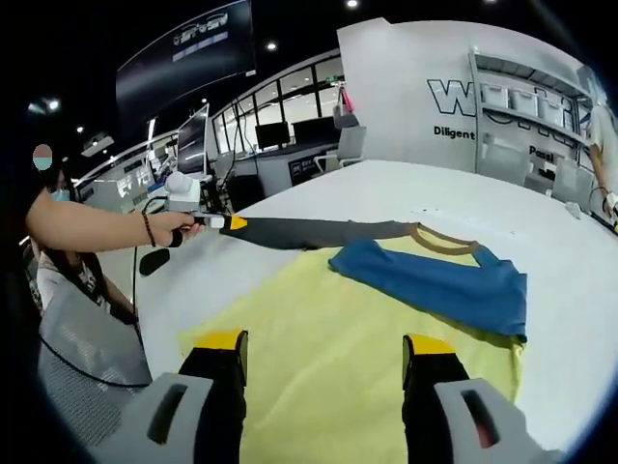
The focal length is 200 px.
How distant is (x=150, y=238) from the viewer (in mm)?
256

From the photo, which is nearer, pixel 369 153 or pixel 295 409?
pixel 295 409

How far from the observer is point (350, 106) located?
7.113 ft

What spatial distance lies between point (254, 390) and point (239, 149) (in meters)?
5.78

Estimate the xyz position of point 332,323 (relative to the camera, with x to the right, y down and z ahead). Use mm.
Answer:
(13, 91, 216)

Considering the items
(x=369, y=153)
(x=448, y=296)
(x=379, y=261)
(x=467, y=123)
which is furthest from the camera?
(x=369, y=153)

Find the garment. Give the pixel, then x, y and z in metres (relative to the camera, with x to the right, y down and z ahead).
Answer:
(338, 348), at (0.018, 0.108, 0.187)

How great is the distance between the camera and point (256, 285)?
0.952ft

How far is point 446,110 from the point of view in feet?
5.59

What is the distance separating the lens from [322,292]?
26.1 centimetres

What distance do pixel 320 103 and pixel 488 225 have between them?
12.590ft

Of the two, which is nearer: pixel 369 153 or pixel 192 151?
pixel 192 151

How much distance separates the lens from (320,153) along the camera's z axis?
2330mm

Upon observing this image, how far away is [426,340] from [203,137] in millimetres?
687

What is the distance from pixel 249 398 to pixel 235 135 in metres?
5.92

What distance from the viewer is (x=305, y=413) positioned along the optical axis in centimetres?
13.0

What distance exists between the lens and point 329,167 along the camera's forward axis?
7.520 ft

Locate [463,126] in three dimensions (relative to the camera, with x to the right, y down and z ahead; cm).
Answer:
(167.0, -136.6, 167.5)
